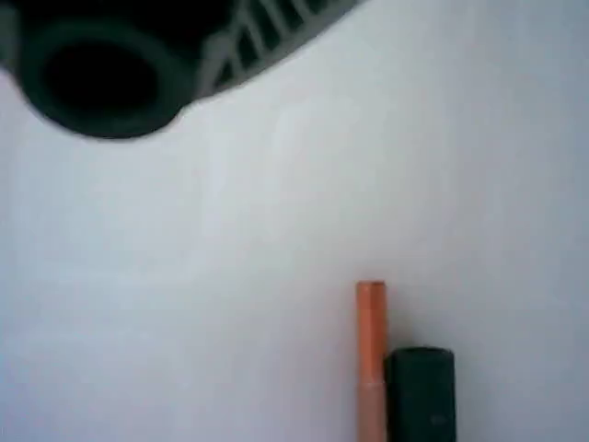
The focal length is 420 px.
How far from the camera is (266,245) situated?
270mm

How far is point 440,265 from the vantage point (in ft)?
0.884

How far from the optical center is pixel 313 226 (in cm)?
27.1

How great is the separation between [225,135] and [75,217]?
0.363 ft

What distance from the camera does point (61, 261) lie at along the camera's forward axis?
0.887 ft

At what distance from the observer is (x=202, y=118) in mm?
276

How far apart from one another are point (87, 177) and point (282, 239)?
13.3 cm

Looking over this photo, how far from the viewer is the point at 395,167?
273mm

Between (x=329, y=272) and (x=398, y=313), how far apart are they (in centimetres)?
5.1

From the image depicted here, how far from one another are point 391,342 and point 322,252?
0.233 ft

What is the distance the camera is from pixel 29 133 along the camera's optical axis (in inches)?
10.84

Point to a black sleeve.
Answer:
(97, 84)

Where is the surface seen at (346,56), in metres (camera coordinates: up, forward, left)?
(0.105, 0.278, -0.038)

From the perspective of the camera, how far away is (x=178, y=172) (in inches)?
10.75

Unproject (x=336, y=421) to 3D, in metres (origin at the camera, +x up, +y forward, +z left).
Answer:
(-0.130, 0.263, -0.030)
